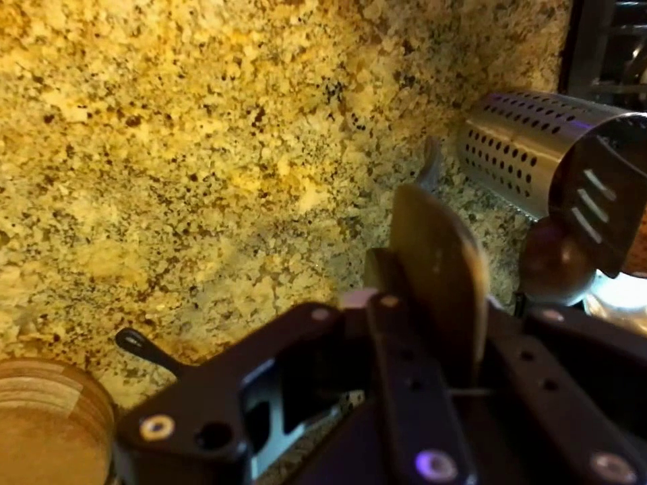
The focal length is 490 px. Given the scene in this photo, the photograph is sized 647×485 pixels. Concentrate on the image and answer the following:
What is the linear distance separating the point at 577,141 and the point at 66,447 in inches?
23.14

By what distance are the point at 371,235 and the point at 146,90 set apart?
0.973ft

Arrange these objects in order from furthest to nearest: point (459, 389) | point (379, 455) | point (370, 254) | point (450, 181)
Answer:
point (450, 181)
point (370, 254)
point (459, 389)
point (379, 455)

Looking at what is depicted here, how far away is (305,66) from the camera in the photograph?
509mm

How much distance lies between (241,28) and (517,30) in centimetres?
29.5

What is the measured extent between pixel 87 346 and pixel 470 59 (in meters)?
0.549

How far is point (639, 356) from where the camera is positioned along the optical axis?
4.17 inches

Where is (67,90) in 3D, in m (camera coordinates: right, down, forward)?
(-0.250, -0.148, 0.477)

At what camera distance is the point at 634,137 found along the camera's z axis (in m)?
0.408

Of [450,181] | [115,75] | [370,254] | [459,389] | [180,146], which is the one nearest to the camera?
[459,389]

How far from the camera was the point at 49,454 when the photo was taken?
533 mm

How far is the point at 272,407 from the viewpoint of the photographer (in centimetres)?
11.2

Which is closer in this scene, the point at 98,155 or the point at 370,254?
the point at 370,254

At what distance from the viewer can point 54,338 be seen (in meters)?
0.573

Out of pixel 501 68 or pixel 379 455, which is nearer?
pixel 379 455

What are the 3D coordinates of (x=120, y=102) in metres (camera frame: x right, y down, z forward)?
(-0.203, -0.140, 0.489)

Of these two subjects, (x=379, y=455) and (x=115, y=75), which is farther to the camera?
(x=115, y=75)

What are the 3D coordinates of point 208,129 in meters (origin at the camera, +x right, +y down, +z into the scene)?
(-0.121, -0.118, 0.515)

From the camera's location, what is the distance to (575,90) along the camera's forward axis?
1.838 ft

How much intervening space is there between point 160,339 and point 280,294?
155 mm

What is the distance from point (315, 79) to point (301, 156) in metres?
0.082

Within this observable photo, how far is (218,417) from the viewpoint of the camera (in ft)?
0.286

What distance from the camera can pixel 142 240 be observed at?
54.7 cm
